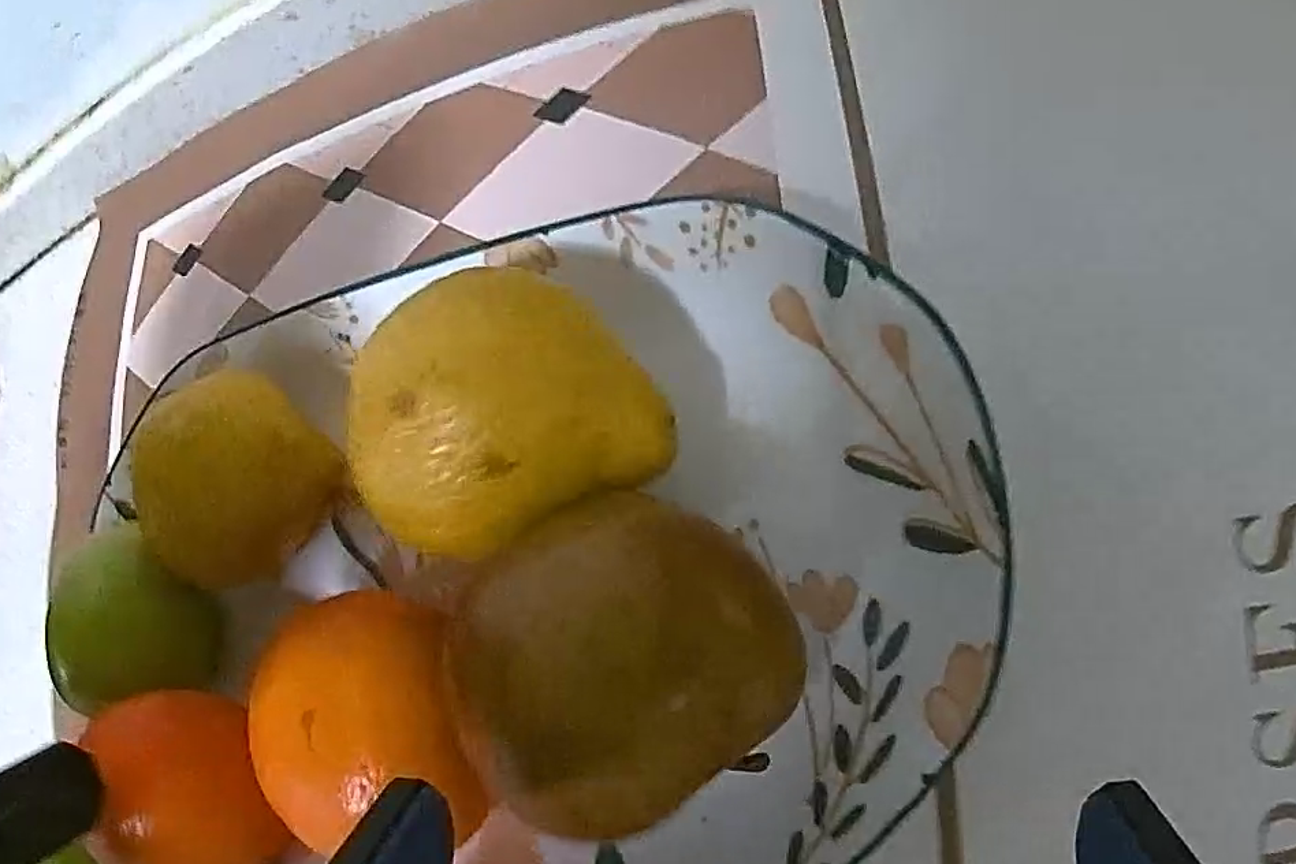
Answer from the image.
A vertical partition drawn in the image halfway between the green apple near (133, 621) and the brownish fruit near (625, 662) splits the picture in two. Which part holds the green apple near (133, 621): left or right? left
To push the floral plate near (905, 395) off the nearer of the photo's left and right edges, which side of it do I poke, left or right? left
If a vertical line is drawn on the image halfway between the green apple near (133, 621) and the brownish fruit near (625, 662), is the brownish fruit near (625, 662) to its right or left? right
